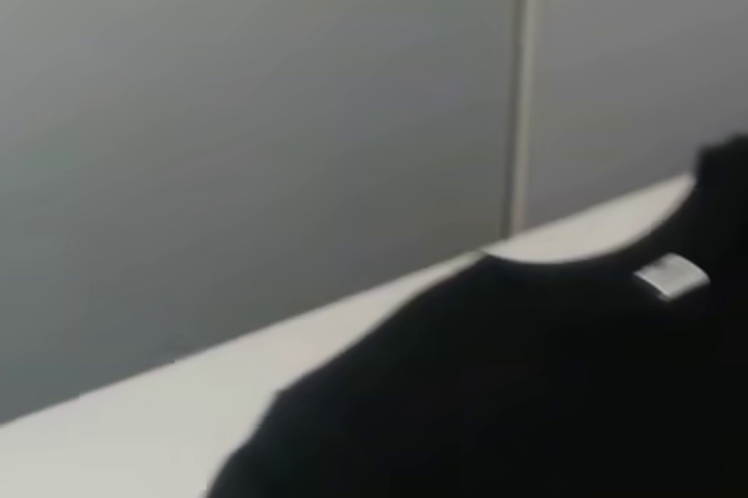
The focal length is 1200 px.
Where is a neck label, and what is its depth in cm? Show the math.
Location: (675, 274)
Opposite edges: (652, 288), (695, 264)
Apparent size = √((695 - 652)² + (288 - 264)²) = 49 px
Real size ≈ 2.4 cm
Distance from the camera = focal length · real size / apparent size = 1200 · 2.4 / 49 = 58.8 cm
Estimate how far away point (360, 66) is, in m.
0.625
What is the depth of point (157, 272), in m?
0.672
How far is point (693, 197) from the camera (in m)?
0.598
